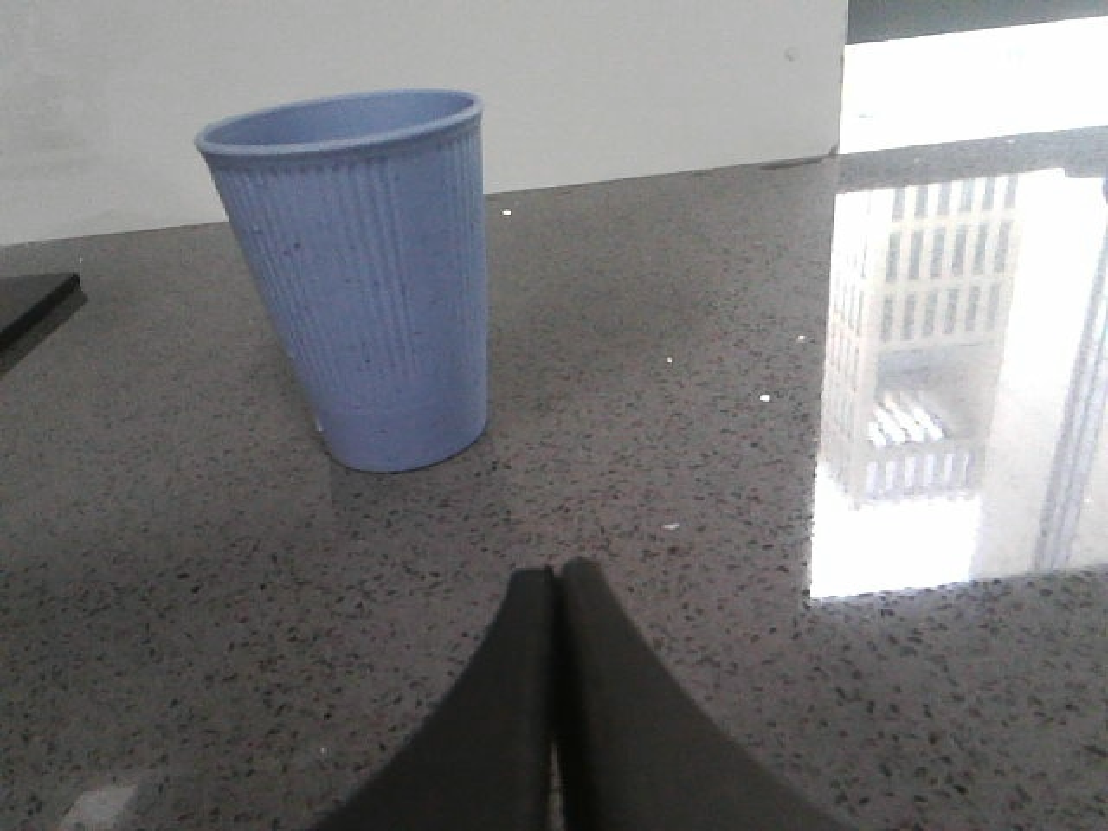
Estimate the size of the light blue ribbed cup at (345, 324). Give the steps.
Real size ~ 12.1 cm
Opposite edges: (337, 97), (350, 466)
Size in pixels = sqrt((350 - 337)**2 + (466 - 97)**2) = 369 px
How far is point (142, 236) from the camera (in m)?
0.544
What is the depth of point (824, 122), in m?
0.549
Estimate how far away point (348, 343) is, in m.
0.244
